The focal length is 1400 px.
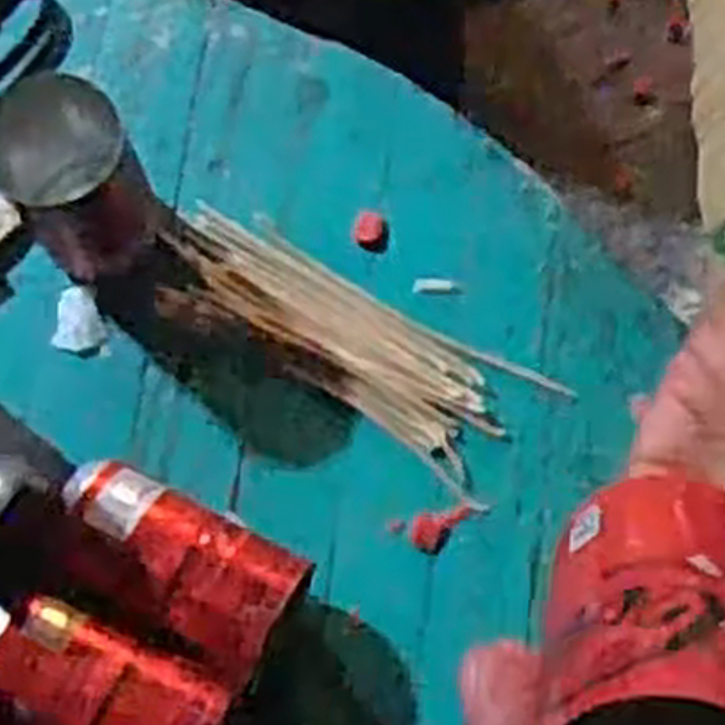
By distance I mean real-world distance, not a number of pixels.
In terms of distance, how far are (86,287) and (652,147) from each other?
96.6cm

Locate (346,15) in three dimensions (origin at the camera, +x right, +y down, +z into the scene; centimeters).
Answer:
(-1.6, -34.5, 140.8)

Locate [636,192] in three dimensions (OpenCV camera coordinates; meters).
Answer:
(0.282, -0.175, 1.449)

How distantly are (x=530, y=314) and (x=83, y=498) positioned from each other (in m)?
0.199

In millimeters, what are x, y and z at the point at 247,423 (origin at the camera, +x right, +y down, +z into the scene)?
(-48, 26, 591)

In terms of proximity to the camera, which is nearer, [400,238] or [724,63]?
[400,238]

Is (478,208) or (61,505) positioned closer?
(61,505)

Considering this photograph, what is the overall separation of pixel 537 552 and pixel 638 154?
95.3cm

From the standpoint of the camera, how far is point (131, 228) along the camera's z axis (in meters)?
0.602

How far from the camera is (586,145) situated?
145.2 cm

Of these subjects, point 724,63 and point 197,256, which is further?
point 724,63

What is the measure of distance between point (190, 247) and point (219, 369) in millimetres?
54

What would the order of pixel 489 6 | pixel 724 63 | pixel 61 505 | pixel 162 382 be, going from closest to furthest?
1. pixel 61 505
2. pixel 162 382
3. pixel 724 63
4. pixel 489 6

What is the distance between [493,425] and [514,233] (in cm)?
8.3

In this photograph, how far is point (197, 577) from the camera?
518mm

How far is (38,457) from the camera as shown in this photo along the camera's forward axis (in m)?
0.583

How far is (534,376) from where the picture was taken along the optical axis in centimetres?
58.4

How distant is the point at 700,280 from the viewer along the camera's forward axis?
1359 mm

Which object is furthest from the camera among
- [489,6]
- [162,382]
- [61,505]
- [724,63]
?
[489,6]

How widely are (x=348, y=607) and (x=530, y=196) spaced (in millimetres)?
191

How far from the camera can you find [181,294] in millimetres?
601

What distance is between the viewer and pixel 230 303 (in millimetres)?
600

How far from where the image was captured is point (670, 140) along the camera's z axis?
1.450 meters
